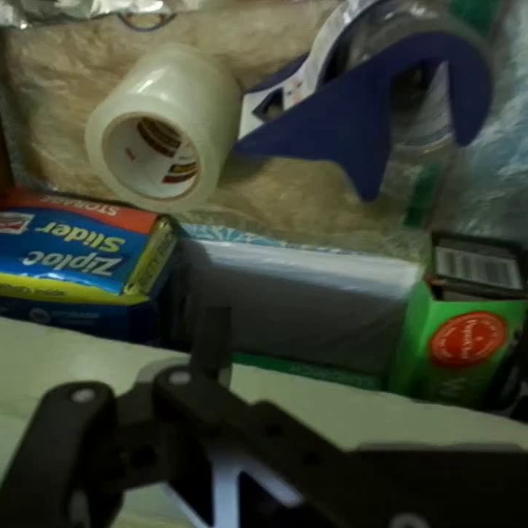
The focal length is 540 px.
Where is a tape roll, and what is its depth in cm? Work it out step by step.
Position in the image: (155, 163)
Endpoints: (131, 202), (195, 49)
Apparent span = √((195 - 131)² + (202 - 49)²) = 166 px
Actual span ≈ 7.5 cm
Distance from the camera = focal length × actual span / apparent span = 540 × 7.5 / 166 = 24.4 cm
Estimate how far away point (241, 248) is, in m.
0.314
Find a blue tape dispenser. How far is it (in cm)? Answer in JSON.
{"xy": [324, 108], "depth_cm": 19.2}
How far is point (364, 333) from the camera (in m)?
0.331
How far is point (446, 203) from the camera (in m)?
0.275
